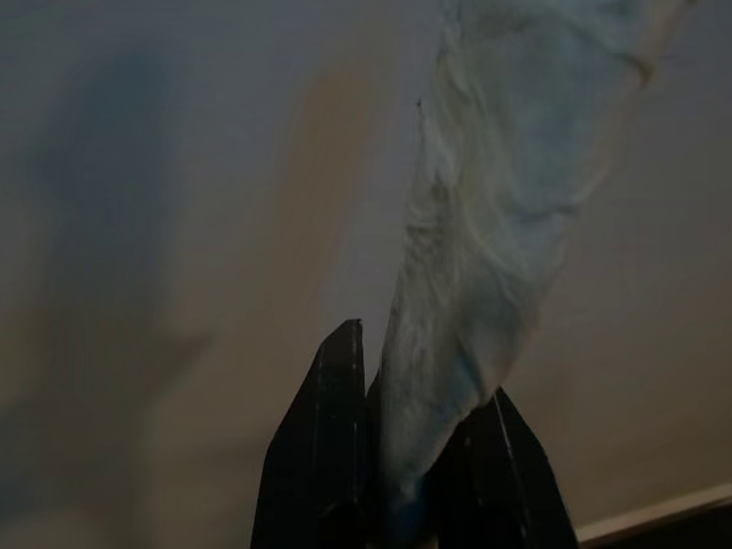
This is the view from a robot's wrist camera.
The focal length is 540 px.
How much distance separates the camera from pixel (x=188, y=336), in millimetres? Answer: 223 mm
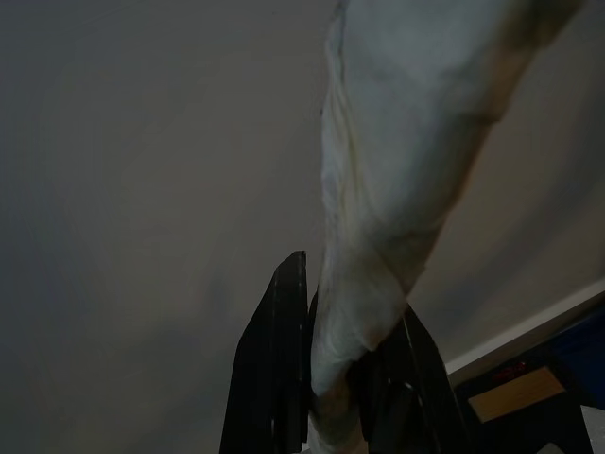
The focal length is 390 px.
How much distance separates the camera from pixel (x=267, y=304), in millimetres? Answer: 80 mm
